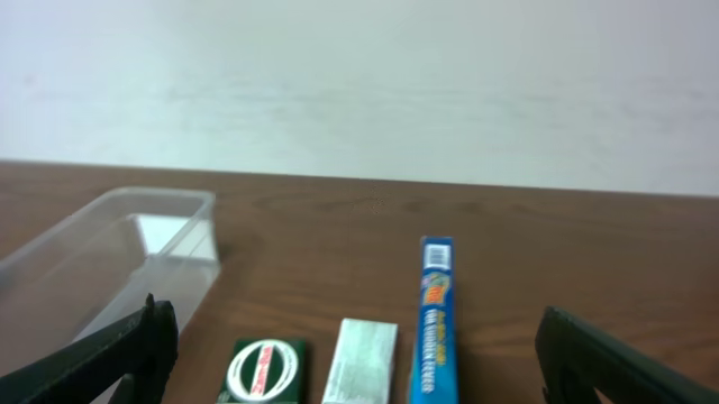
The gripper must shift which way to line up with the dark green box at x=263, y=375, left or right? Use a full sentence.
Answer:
To reach the dark green box at x=263, y=375, the hand has to go left.
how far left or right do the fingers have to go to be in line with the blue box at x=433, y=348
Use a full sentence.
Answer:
The off-center distance of the blue box at x=433, y=348 from the gripper centerline is 4.6 cm right.
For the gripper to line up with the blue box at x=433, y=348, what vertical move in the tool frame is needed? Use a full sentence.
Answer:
In the wrist view, the vertical jog that puts the tool tip in line with the blue box at x=433, y=348 is 10.0 cm down.
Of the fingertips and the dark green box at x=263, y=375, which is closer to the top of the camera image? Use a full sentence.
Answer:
The fingertips are nearer the top of the camera image than the dark green box at x=263, y=375.
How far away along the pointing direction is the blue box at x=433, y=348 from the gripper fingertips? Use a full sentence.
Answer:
Projected onto the approach axis, the distance from the fingertips to the blue box at x=433, y=348 comes to 9.0 cm.
